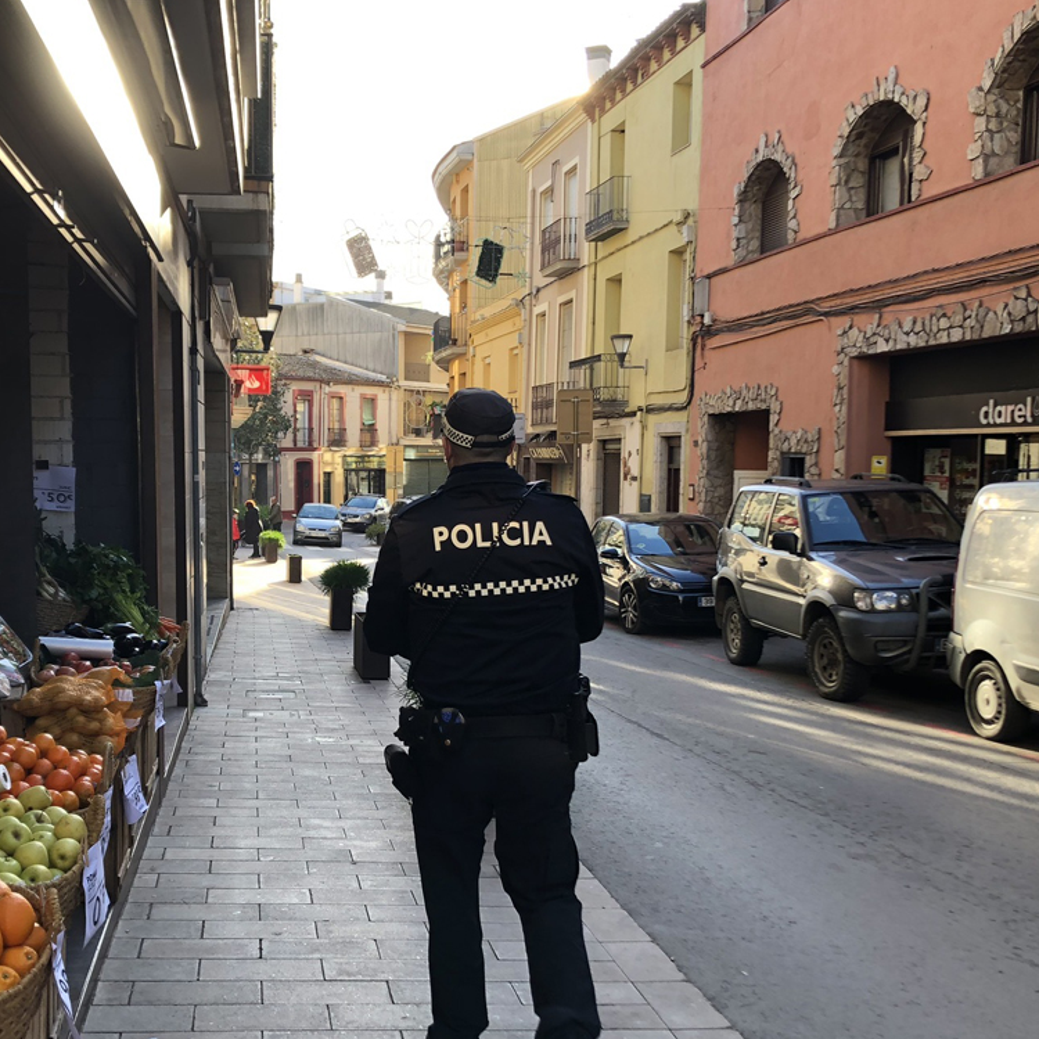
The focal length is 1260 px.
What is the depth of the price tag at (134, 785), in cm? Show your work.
Opposite edges: (129, 755), (138, 824)
Actual span ≈ 30.9 cm
Apparent span = √((138 - 129)² + (824 - 755)²) = 70 px
Distance from the camera = focal length · actual span / apparent span = 1260 · 30.9 / 70 = 556.2 cm
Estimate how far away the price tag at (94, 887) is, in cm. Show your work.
Opposite edges: (98, 841), (84, 946)
Actual span ≈ 35.7 cm
Apparent span = √((98 - 84)² + (946 - 841)²) = 106 px
Distance from the camera = focal length · actual span / apparent span = 1260 · 35.7 / 106 = 424.4 cm
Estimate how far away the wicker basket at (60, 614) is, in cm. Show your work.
Opposite edges: (35, 616), (85, 616)
Actual span ≈ 29.8 cm
Apparent span = 85 - 35 = 50 px
Distance from the camera = focal length · actual span / apparent span = 1260 · 29.8 / 50 = 751.0 cm
